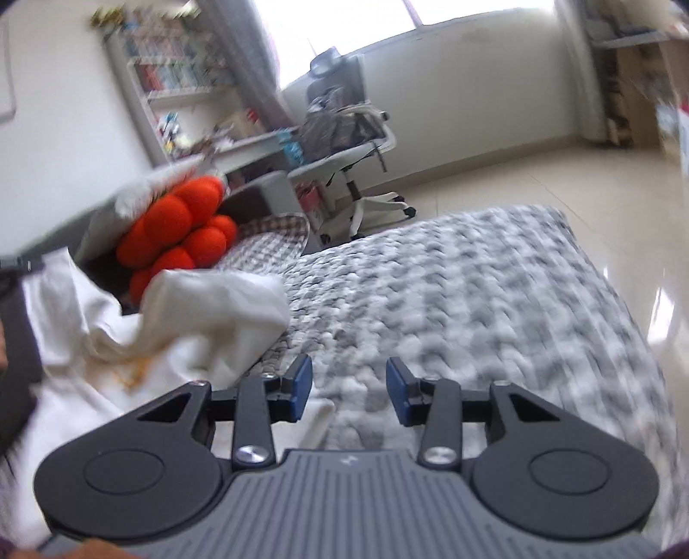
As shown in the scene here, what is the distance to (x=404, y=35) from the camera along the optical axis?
5.339ft

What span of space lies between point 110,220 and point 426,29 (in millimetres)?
2118

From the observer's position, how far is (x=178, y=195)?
714mm

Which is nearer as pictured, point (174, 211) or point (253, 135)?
point (174, 211)

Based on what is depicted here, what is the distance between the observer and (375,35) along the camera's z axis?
1.68 m

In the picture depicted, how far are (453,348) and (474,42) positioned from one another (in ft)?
7.39

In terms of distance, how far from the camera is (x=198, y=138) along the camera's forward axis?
1777 mm

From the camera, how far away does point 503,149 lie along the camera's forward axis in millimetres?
1859

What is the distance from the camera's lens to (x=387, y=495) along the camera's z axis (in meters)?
0.05

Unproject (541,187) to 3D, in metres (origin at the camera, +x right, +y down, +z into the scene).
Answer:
(0.964, -0.487, 1.326)

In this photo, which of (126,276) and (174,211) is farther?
(126,276)

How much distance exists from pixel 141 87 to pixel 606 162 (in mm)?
2562

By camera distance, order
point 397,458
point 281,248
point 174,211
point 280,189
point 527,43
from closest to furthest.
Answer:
point 397,458, point 174,211, point 281,248, point 280,189, point 527,43

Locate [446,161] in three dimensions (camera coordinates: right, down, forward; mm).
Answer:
(694, -865, 2039)

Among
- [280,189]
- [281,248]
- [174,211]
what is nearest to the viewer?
[174,211]

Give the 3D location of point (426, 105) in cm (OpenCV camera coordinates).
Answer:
(53.8, -121.4, 186.3)

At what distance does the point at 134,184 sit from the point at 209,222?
24.2 cm

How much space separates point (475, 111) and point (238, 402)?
227.2cm

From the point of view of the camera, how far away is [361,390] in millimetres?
184

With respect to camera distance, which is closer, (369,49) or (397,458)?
(397,458)

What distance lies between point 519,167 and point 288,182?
4.873ft

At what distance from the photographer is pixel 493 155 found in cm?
189.4

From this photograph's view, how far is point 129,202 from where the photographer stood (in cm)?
63.2
